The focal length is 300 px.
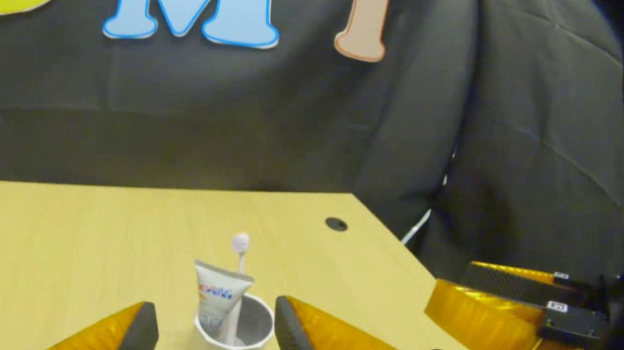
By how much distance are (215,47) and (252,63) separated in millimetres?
81

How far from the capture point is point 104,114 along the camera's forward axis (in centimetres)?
46.9

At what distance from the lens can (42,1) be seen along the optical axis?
0.289 meters

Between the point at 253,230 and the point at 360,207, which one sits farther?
the point at 360,207

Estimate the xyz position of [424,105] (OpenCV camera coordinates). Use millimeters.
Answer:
(266, -172, 623)

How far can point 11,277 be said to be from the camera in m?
0.191

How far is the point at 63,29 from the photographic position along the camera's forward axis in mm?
346

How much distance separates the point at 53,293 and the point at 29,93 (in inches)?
18.86

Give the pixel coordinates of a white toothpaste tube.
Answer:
[214, 295]

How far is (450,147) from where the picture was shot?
2.267 feet

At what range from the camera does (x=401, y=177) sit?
75.3 centimetres

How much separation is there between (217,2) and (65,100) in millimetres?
380

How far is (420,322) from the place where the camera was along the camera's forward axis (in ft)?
1.256

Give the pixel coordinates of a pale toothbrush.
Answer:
(238,247)

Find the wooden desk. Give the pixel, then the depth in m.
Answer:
(21, 259), 0.223 m

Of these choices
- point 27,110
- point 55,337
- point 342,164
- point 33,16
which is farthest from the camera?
point 342,164

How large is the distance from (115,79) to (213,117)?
219 millimetres

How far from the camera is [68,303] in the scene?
8.52 inches

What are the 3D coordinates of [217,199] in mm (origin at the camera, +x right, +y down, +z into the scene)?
(-176, 54, 534)

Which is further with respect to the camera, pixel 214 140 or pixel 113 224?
pixel 214 140

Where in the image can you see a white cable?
(416,227)
